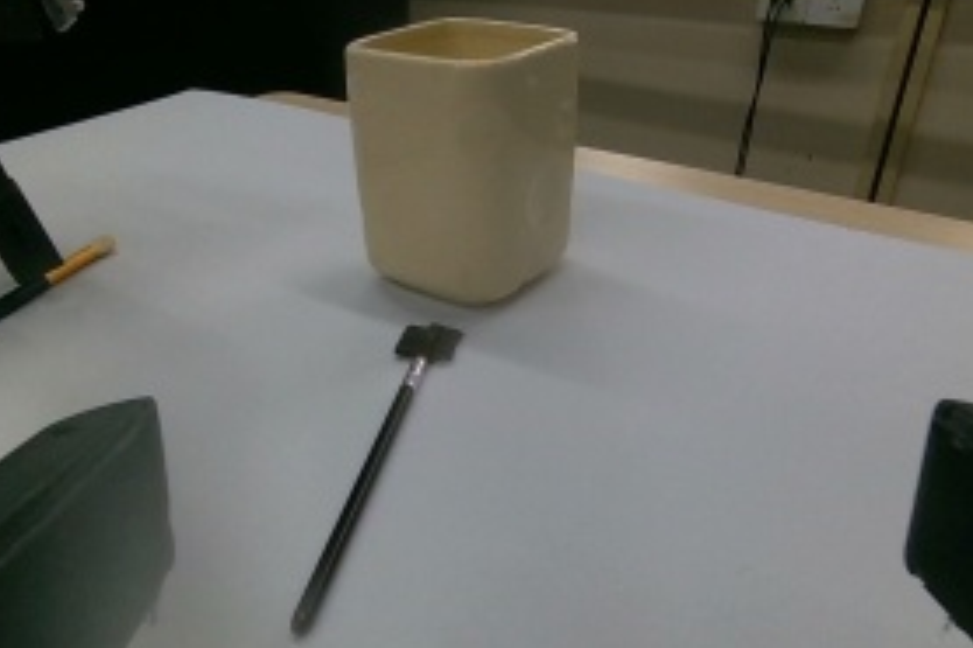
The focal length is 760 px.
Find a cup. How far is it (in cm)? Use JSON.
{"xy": [463, 155], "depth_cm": 30.6}
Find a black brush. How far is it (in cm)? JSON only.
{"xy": [365, 481], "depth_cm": 25.4}
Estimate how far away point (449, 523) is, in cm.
24.1
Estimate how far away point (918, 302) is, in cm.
34.7
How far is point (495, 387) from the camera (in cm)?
30.2
